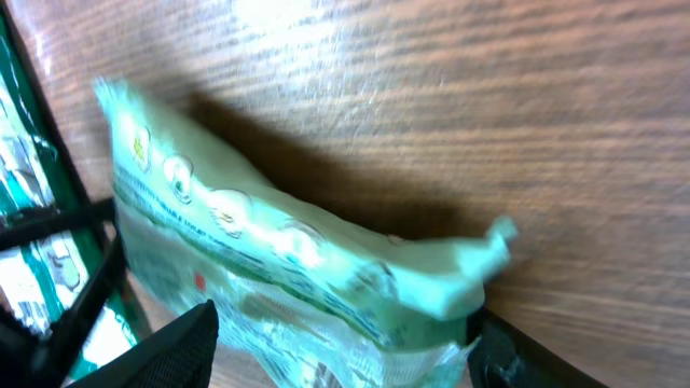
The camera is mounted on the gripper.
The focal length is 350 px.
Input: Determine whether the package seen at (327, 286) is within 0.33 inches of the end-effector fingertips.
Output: no
